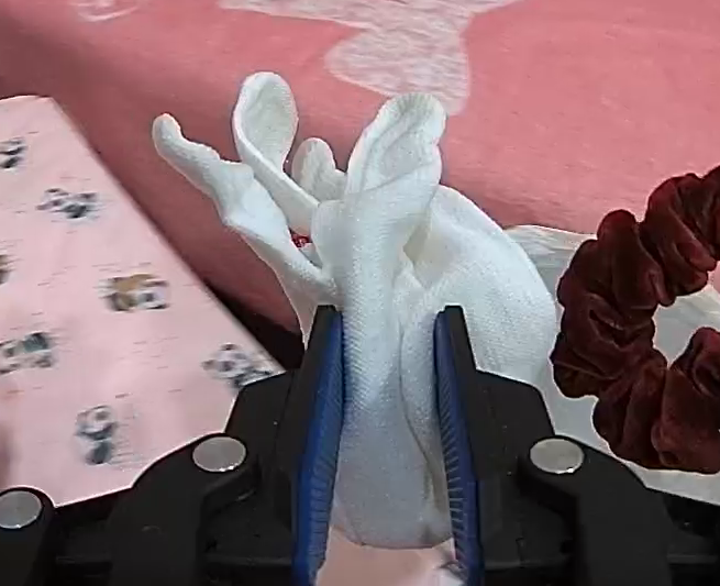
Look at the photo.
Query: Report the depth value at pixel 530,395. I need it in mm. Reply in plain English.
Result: About 96 mm from the camera.
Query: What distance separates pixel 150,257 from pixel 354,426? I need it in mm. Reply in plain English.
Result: Looks like 301 mm.
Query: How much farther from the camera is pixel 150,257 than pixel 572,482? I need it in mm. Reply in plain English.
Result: Estimated 315 mm.
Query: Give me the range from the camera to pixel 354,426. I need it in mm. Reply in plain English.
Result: The depth is 120 mm.
